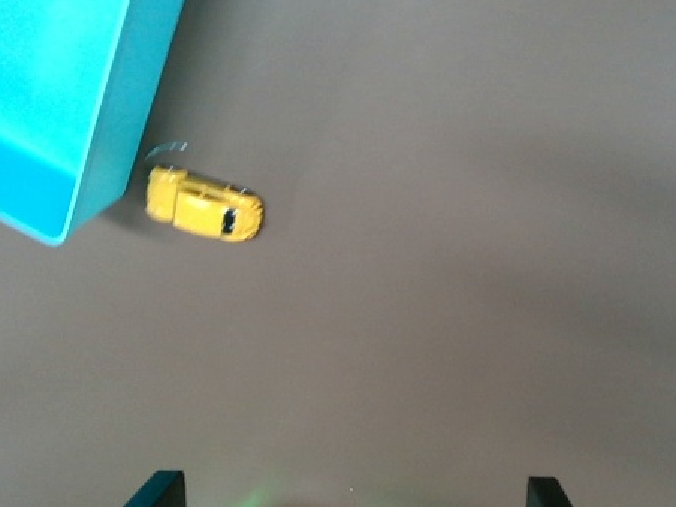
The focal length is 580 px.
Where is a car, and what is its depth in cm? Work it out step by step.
Pixel: (207, 207)
Edges: (147, 188), (261, 225)
Size in pixels = sqrt((261 - 147)^2 + (225 - 188)^2) = 120 px
Real size ≈ 10.6 cm
Distance = focal length * real size / size in pixels = 580 * 10.6 / 120 = 51.2 cm
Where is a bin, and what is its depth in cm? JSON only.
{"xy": [30, 60], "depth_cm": 51.4}
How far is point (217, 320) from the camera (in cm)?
59.3
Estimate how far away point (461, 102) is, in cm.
48.8
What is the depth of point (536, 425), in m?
0.598
